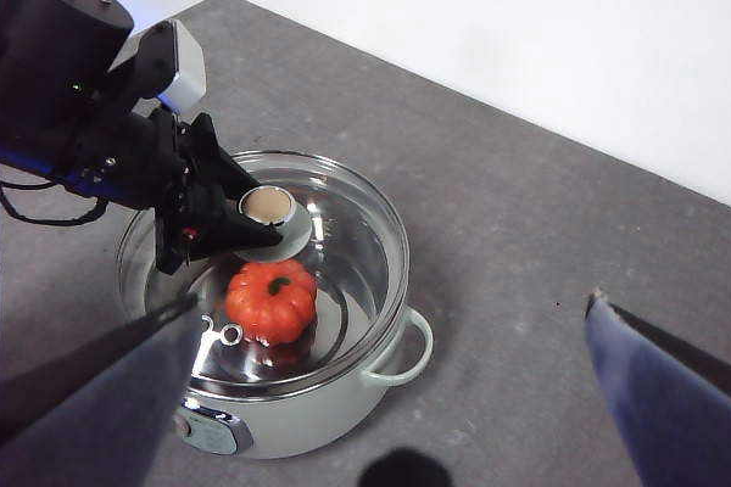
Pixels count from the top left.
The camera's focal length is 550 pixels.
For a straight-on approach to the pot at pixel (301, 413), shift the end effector 7.0cm to the left and 22.5cm down.
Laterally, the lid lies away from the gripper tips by 4.4cm to the left.
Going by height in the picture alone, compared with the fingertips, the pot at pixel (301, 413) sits lower.
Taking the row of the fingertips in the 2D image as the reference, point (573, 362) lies below it.
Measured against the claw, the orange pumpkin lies left.
